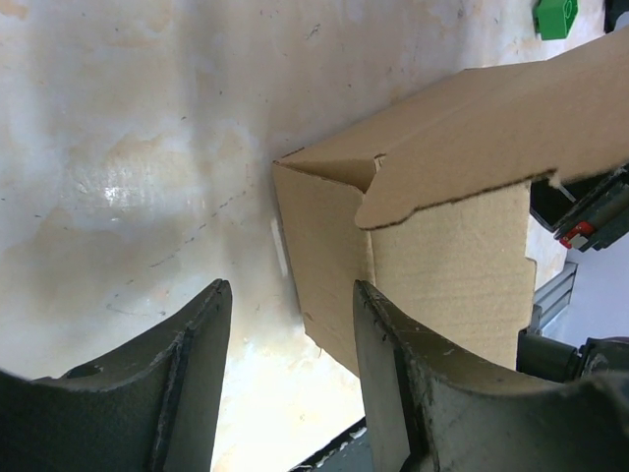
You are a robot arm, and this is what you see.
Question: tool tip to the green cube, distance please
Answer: Around 35.3 cm to the green cube.

